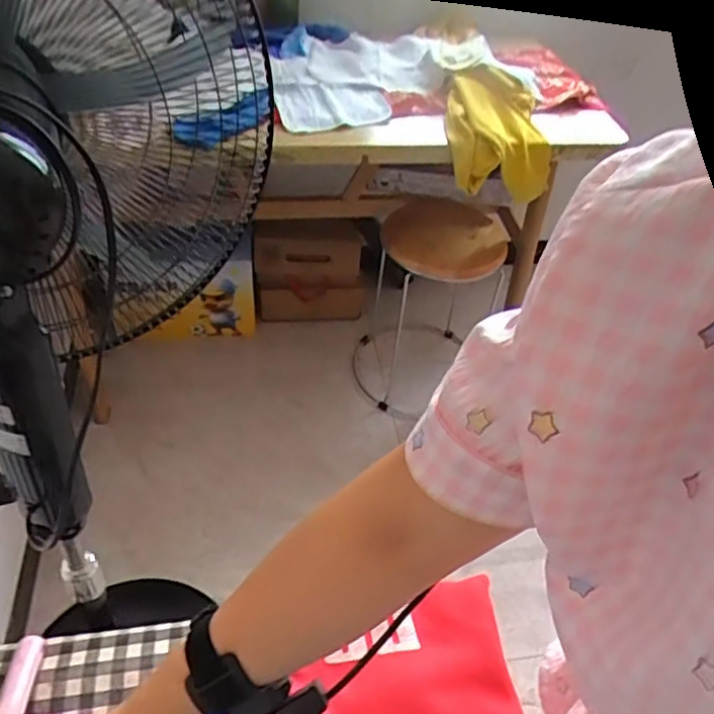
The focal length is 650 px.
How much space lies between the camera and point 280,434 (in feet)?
5.41

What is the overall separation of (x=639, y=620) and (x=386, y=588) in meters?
0.14

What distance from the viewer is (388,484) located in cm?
37.0

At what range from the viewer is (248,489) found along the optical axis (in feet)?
4.98

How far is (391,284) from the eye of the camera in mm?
1738

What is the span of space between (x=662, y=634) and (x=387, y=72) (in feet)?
3.93

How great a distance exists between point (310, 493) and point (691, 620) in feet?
4.43

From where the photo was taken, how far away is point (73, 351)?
69.7 cm

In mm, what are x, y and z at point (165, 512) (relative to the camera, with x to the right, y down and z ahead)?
(-419, 340, 1413)

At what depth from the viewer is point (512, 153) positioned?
3.788 ft

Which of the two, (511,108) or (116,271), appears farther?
(511,108)

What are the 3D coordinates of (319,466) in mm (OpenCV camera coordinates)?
(-93, 270, 1592)

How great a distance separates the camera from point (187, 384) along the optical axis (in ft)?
5.51

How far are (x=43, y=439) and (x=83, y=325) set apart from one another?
0.12 metres

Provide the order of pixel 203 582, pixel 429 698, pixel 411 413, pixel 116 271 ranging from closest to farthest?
pixel 429 698 < pixel 116 271 < pixel 203 582 < pixel 411 413

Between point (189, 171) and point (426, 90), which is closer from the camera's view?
point (189, 171)

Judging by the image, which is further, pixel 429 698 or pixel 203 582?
pixel 203 582

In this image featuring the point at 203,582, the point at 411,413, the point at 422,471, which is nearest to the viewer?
the point at 422,471

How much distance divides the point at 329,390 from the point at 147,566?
0.64 metres

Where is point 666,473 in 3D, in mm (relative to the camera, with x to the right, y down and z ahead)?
(125, 47, 261)

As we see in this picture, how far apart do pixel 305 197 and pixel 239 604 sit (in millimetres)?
1155

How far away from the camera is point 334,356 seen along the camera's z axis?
179.3 centimetres

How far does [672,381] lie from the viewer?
0.23 m
